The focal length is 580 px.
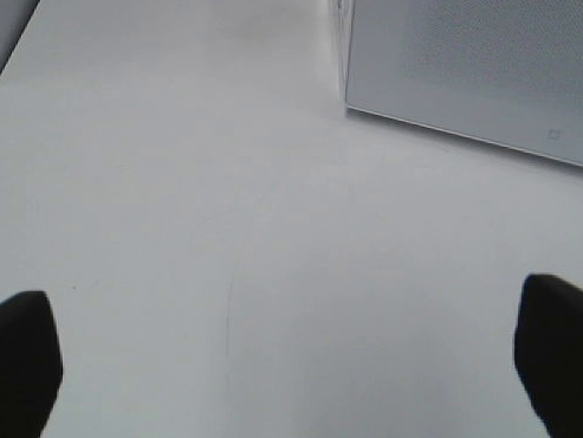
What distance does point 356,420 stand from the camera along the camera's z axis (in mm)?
366

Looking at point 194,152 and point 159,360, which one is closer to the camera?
point 159,360

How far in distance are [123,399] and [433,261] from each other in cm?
23.9

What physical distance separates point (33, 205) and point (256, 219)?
0.185m

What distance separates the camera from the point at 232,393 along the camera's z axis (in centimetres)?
37.8

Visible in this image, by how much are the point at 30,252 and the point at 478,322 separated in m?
0.336

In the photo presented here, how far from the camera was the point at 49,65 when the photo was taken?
60.3cm

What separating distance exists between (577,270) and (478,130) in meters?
0.139

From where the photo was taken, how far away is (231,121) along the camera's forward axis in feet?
1.789

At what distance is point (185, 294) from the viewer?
0.426 m

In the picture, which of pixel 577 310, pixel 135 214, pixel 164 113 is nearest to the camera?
pixel 577 310

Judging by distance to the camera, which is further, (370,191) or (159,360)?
(370,191)

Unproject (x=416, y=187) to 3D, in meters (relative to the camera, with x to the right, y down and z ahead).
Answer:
(0.105, -0.026, 0.488)

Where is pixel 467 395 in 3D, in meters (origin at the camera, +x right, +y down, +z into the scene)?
(0.112, 0.112, 0.376)

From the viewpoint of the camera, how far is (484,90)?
0.464 metres

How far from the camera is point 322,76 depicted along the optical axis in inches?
23.06

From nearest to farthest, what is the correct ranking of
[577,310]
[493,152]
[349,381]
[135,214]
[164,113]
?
[577,310] → [349,381] → [135,214] → [493,152] → [164,113]

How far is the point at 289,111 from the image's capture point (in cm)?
55.3

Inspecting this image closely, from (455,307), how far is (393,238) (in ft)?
0.234

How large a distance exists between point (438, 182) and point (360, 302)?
0.137 m

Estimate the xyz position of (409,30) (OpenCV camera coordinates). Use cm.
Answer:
(8.9, -14.2, 43.9)

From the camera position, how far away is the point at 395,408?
0.371 metres

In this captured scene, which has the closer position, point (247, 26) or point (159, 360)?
point (159, 360)
